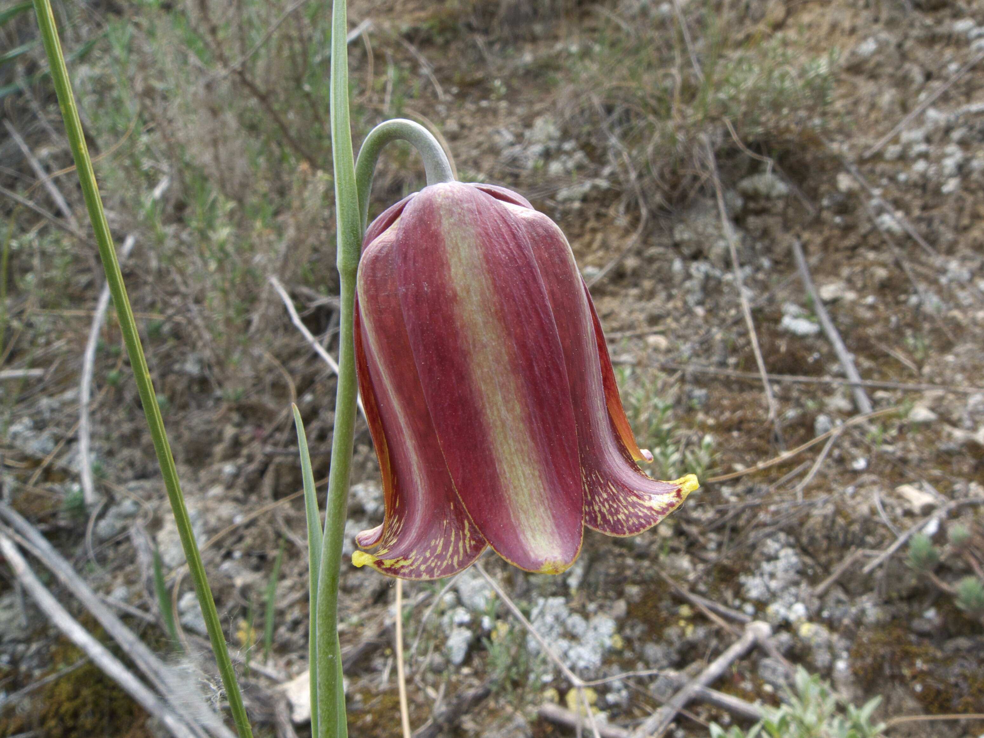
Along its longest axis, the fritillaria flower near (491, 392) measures 3.7 cm.
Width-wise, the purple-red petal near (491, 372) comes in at 1.3 cm.
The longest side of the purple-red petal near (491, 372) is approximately 3.7 cm.
